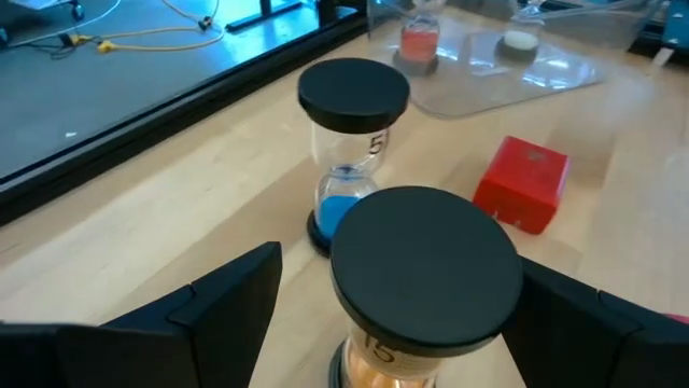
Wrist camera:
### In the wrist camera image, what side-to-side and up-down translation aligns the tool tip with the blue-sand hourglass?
0.3 in left and 1.9 in up.

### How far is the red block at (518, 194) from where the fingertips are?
The red block at (518, 194) is 5.4 in away.

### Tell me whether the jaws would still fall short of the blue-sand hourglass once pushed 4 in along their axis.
nope

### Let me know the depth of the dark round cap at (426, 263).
Its depth is about 3.3 in.

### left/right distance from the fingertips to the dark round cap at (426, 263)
Should be 0.3 in right.

